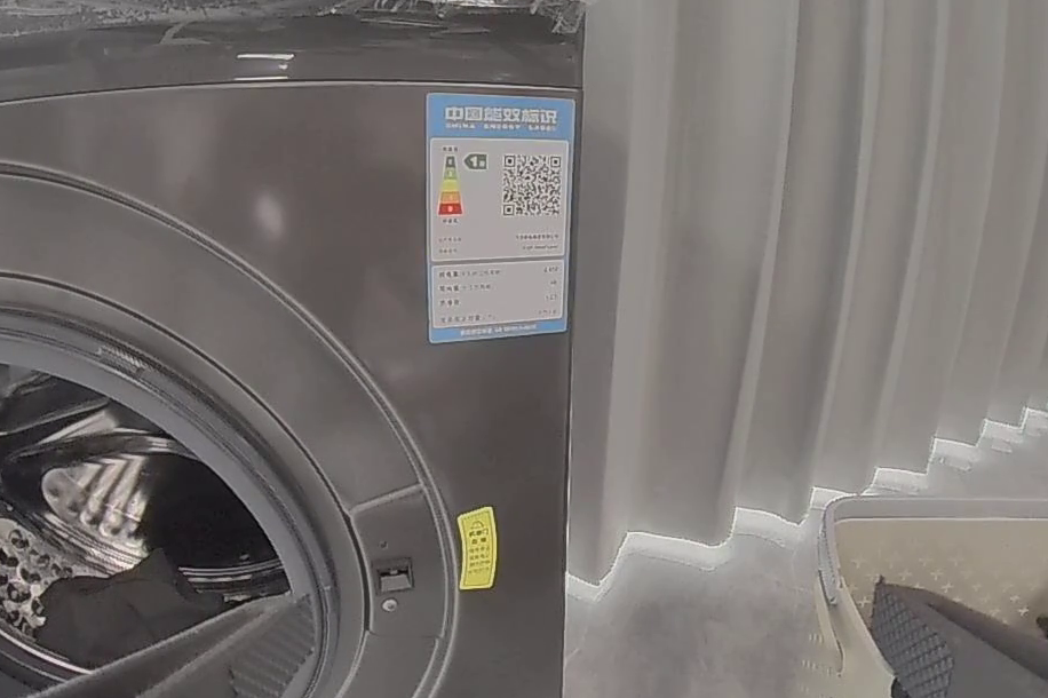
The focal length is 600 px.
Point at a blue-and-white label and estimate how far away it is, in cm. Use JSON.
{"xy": [500, 151], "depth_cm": 25.4}
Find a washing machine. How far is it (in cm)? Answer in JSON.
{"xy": [95, 193], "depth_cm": 19.9}
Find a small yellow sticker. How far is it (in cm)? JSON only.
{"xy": [477, 530], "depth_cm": 30.2}
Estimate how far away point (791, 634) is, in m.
0.806
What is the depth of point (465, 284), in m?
0.265
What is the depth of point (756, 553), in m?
1.001
